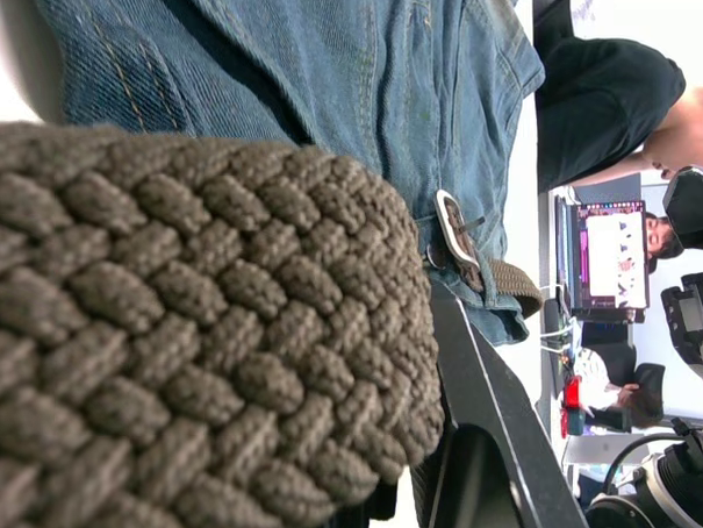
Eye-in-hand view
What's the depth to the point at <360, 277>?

The point at <360, 277> sits about 5.8 cm away.

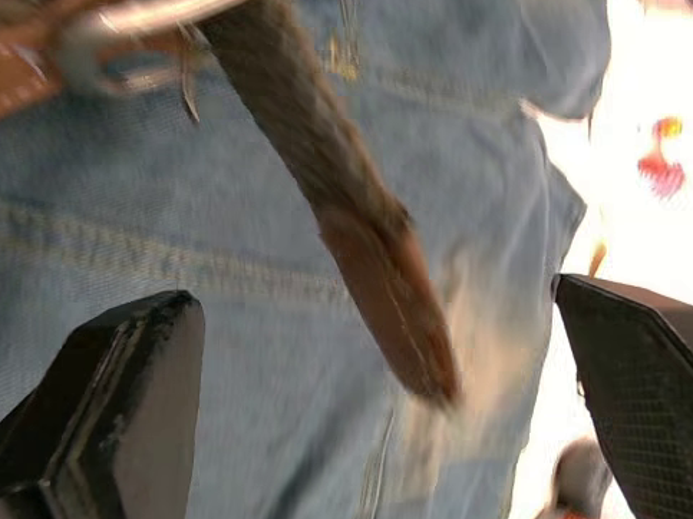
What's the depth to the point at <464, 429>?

The point at <464, 429> sits about 34.6 cm away.

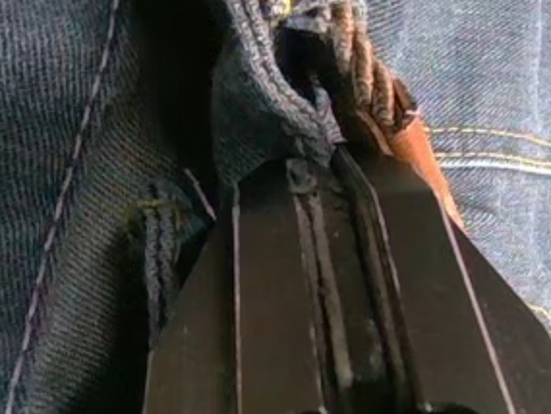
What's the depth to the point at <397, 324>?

The point at <397, 324> sits about 6.4 cm away.

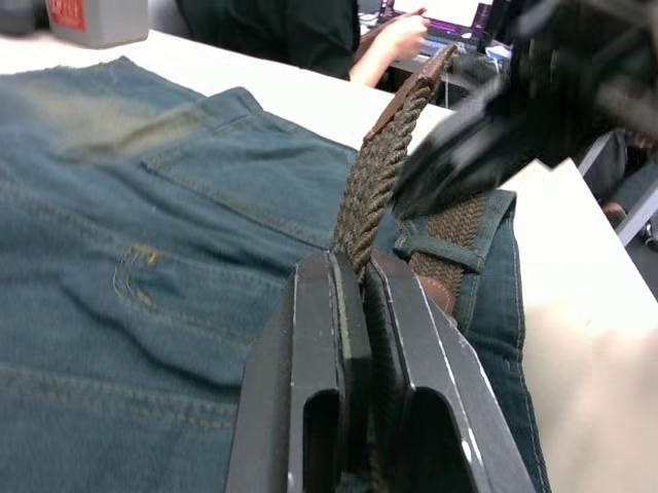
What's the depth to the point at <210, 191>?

The point at <210, 191> sits about 30.0 cm away.

